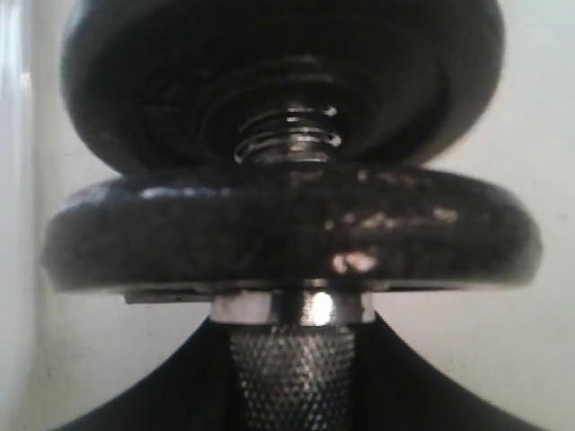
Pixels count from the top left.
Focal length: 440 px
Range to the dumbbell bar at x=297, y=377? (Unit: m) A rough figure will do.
0.07 metres.

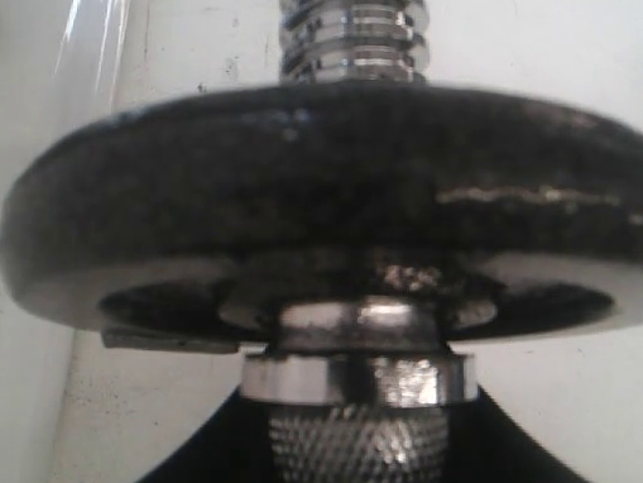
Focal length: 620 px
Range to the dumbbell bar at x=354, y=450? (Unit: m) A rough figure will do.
0.07 metres.

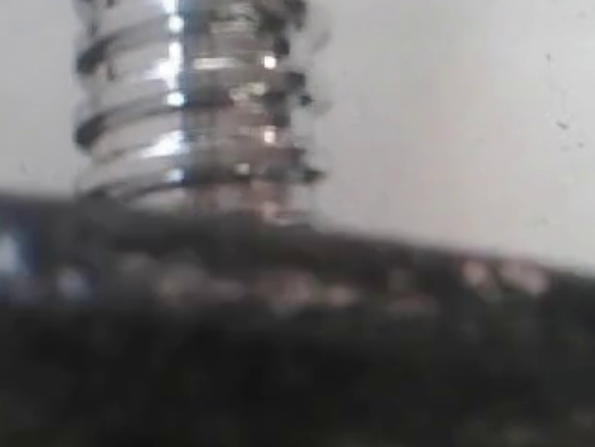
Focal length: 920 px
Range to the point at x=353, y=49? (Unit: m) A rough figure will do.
0.14 metres.

